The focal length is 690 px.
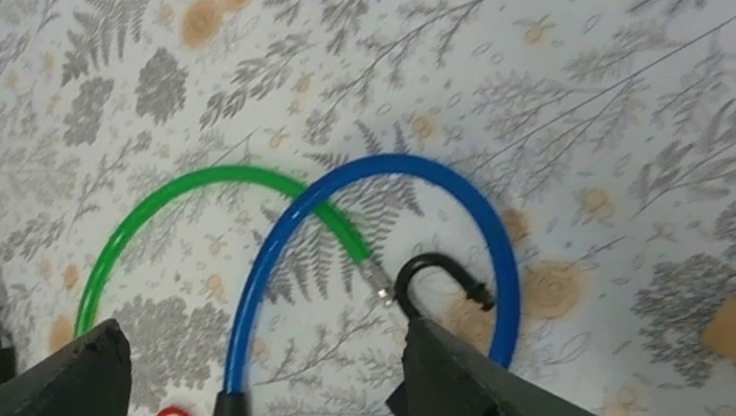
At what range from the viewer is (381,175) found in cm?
43.0

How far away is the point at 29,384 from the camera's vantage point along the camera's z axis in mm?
96

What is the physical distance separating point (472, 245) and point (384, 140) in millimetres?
87

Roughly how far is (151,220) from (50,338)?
15.5cm

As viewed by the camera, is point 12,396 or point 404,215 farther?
point 404,215

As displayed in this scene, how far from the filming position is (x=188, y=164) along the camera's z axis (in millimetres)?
513

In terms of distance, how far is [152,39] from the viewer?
1.810ft

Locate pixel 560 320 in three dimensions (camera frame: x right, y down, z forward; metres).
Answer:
(0.097, 0.058, 0.368)

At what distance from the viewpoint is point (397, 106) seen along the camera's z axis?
432 mm

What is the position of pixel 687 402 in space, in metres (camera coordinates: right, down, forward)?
(0.145, 0.090, 0.335)

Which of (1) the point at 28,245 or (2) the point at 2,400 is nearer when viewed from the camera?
(2) the point at 2,400

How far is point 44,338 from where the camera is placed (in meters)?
0.57

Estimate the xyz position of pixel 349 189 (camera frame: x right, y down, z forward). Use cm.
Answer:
(-1.3, -1.1, 44.0)

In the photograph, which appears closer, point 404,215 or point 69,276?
point 404,215

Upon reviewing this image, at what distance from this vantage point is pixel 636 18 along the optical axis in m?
0.37

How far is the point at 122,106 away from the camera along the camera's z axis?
0.56 meters

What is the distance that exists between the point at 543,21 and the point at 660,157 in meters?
0.10

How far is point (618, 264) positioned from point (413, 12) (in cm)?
19.2

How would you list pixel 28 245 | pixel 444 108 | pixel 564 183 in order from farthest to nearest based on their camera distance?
pixel 28 245 > pixel 444 108 > pixel 564 183

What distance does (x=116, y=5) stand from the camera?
0.58 metres

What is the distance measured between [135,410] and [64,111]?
0.28m

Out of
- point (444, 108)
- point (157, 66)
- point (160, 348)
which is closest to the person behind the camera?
point (444, 108)

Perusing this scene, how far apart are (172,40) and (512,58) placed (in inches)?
10.87
